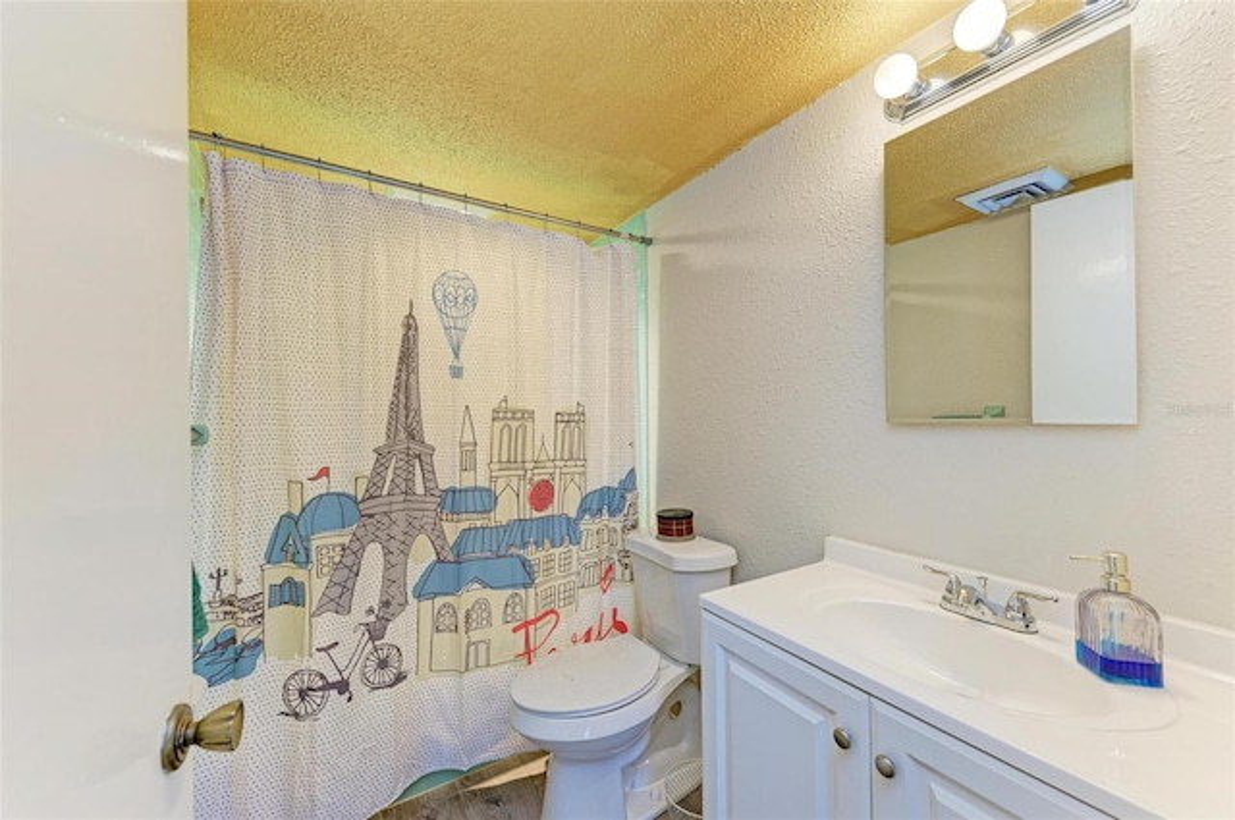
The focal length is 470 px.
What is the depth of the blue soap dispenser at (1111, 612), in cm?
75.3
